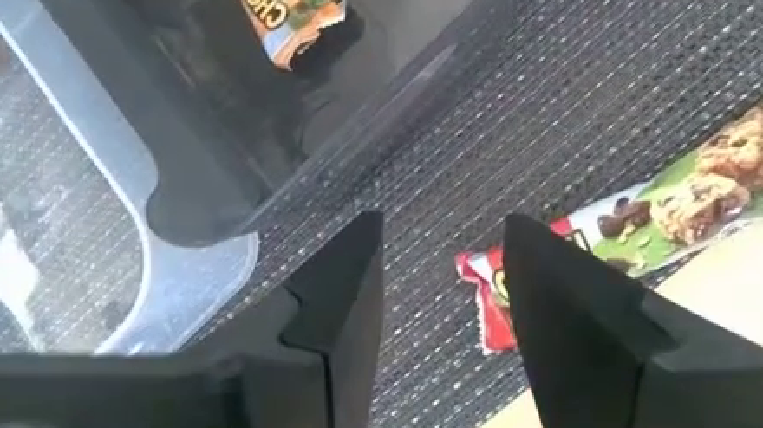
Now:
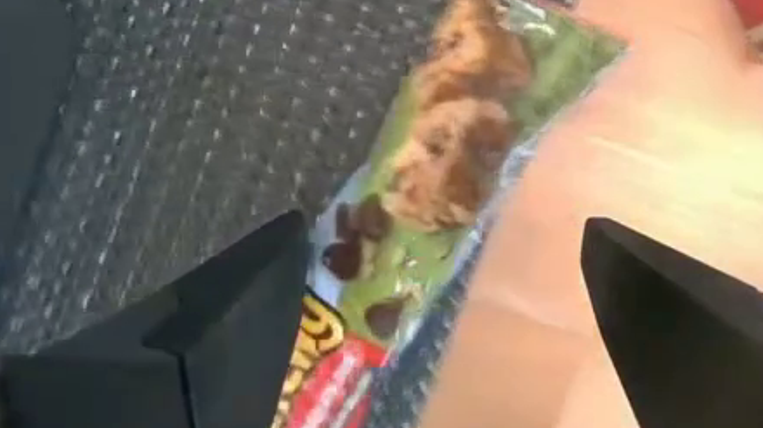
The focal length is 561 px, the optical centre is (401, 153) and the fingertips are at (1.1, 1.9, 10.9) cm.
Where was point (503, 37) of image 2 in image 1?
out of view
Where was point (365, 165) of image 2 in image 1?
[644, 183]
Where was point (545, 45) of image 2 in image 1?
out of view
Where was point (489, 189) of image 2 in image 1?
[711, 234]
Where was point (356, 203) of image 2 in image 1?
[633, 201]
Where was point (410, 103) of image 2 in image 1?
[692, 163]
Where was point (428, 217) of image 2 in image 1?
[671, 230]
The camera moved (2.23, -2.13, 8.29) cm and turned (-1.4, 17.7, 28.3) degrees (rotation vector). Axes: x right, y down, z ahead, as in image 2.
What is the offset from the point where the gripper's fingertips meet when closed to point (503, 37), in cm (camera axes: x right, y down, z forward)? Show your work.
Same point in image 1: out of view, so can't triangulate
Estimated depth ≈ 11.2 cm
Right of the camera = (x − centre x) × depth / focal length = (503 − 401) × 11.2 / 561 = 2.0 cm
Down from the camera = (y − centre y) × depth / focal length = (37 − 153) × 11.2 / 561 = -2.3 cm
Offset = (right, down, depth) − fingertips = (2.0, -2.3, 11.2) − (1.1, 1.9, 10.9) = (0.9, -4.2, 0.3) cm
If I closed now, would that point be between the fingertips? no
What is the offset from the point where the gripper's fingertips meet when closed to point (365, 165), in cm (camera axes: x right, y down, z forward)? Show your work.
Same point in image 1: (644, 183)
Lens distortion: small
Corrected for the turn = (644, 183) rotated by (1.4, -17.7, -28.3) degrees = (447, 98)
Shift in x = 447 − 365 = 82 px
Pixels from centre = 447 − 401 = 46 px
Depth = (focal length × move right − pixels from centre × move ahead) / shift = (561 × 2.23 − 46 × 8.29) / 82 = (1251.03 − 381.34) / 82 = 869.69 / 82 = 10.6 cm
Right of the camera = (x − centre x) × depth / focal length = (365 − 401) × 10.6 / 561 = -0.7 cm
Down from the camera = (y − centre y) × depth / focal length = (165 − 153) × 10.6 / 561 = 0.2 cm
Offset = (right, down, depth) − fingertips = (-0.7, 0.2, 10.6) − (1.1, 1.9, 10.9) = (-1.8, -1.7, -0.3) cm
If I closed now, would that point be between the fingertips? maybe
